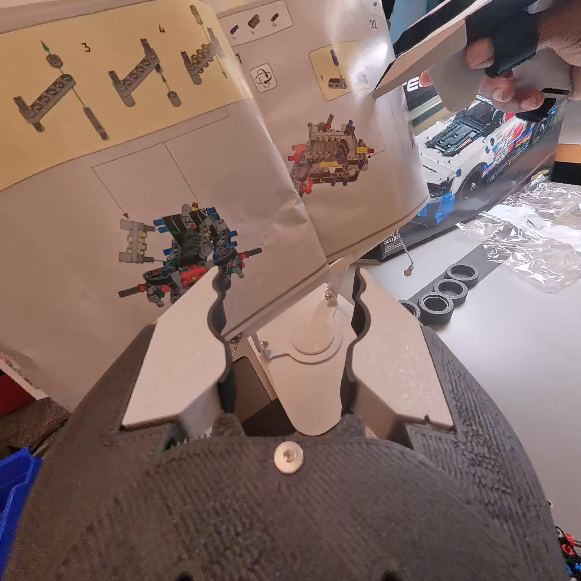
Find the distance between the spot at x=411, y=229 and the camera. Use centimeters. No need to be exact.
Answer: around 41 centimeters
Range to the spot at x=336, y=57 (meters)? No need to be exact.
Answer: around 0.19 meters
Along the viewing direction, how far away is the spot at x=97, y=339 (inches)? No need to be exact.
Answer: around 7 inches
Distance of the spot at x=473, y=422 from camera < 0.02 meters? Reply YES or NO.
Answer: NO
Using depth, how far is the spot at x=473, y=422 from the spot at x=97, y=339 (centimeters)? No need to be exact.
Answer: around 21 centimeters
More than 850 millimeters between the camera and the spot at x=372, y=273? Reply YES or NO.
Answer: NO
